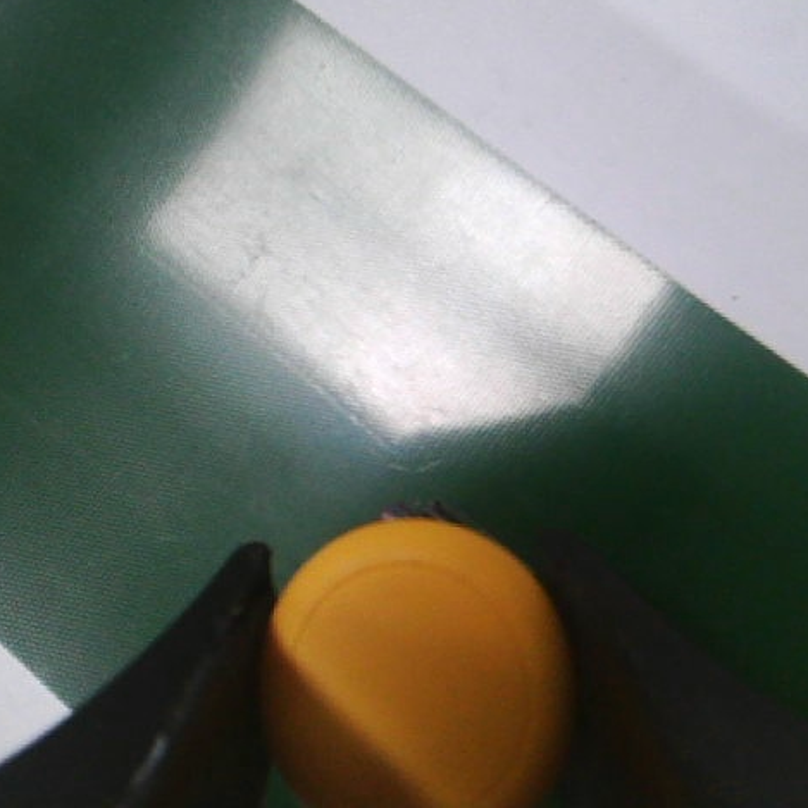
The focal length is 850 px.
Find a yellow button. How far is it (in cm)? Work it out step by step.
Location: (417, 679)
Endpoints: (264, 663), (569, 663)
Apparent span = 569 - 264 = 305 px
Real span ~ 3.4 cm
Distance from the camera = focal length * real span / apparent span = 850 * 3.4 / 305 = 9.5 cm
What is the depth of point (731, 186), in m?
0.242
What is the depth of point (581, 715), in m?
0.094
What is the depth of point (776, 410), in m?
0.166
